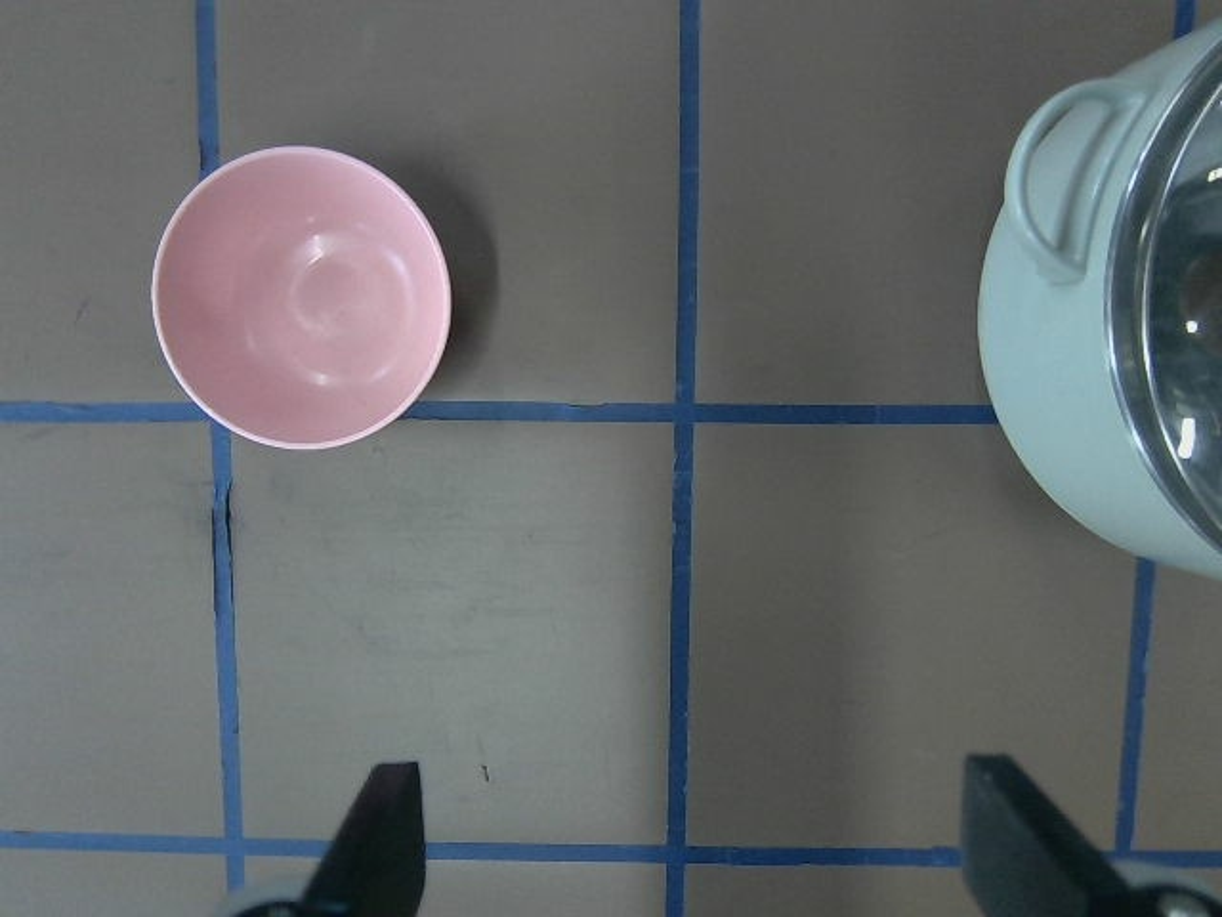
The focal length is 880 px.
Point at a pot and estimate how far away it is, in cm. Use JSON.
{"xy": [1100, 285], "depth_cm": 31.4}
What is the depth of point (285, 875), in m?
0.481
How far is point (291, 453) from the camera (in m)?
0.458
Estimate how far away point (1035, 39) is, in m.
0.430
